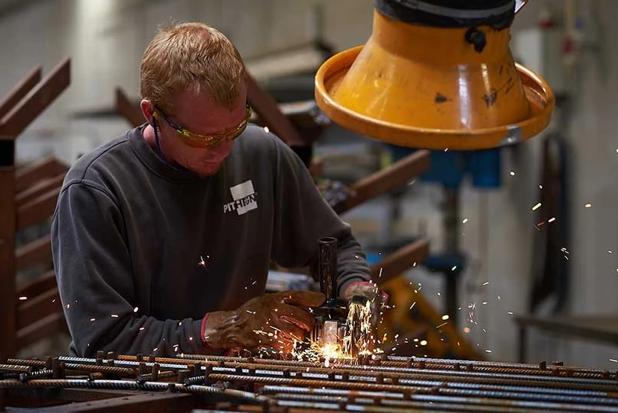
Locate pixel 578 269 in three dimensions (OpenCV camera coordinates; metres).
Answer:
(1.97, 0.46, 6.84)

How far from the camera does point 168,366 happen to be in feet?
7.06

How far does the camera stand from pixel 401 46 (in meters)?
1.80

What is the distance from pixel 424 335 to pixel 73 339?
341 centimetres

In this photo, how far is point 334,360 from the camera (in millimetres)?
2485

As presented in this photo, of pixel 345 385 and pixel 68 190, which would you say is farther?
pixel 68 190

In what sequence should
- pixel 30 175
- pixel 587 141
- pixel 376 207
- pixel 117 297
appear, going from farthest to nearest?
pixel 376 207 → pixel 587 141 → pixel 30 175 → pixel 117 297

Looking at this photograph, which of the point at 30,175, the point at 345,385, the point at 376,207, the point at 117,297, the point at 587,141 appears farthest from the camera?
the point at 376,207

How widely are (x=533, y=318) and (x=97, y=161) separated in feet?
11.7

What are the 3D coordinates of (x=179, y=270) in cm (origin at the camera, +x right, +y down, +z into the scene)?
(-38, 19, 272)

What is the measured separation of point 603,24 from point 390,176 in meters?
3.04

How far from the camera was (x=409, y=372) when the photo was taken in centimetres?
211

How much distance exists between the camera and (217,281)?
2802mm

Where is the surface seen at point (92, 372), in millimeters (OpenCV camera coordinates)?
(-500, 383, 2150)

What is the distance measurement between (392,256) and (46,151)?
10735 mm

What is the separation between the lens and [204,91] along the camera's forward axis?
2.49 m

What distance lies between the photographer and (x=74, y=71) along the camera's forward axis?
43.0 feet

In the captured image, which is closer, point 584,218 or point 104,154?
point 104,154

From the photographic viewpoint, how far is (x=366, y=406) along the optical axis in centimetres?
178

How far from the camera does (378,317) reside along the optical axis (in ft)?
8.93

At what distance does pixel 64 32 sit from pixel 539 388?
12334mm

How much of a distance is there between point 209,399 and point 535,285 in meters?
5.33
